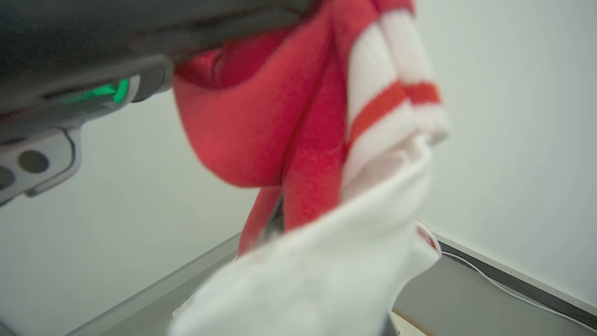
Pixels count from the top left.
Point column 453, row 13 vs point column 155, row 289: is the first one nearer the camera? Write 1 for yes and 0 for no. 1
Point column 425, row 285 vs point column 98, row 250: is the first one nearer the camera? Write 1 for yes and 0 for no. 0
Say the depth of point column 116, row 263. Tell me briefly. Around 48.8 centimeters.
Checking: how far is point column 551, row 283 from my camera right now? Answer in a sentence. The camera is 45.4 centimeters from point column 551, row 283.
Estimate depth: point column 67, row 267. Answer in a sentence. It's about 43.1 centimeters away.
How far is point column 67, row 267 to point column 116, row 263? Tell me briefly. approx 8.2 centimeters
